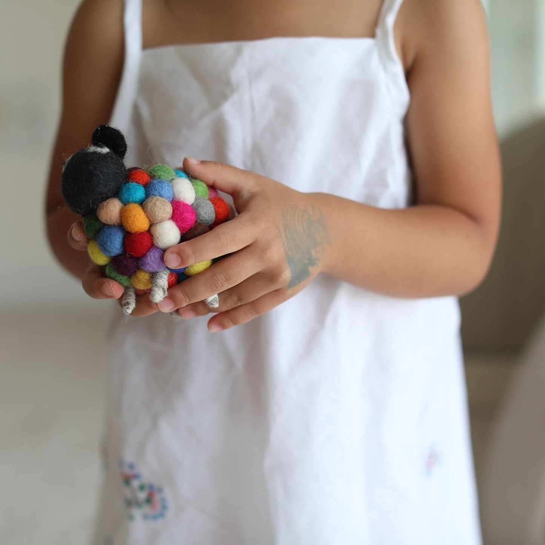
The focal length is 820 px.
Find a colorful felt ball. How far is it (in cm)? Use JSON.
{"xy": [183, 215], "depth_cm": 45.1}
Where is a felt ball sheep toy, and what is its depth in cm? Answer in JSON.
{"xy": [137, 215], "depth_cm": 44.2}
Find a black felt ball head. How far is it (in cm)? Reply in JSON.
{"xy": [94, 171], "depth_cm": 43.5}
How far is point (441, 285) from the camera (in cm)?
58.7
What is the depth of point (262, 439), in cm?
58.8
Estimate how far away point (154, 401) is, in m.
0.61
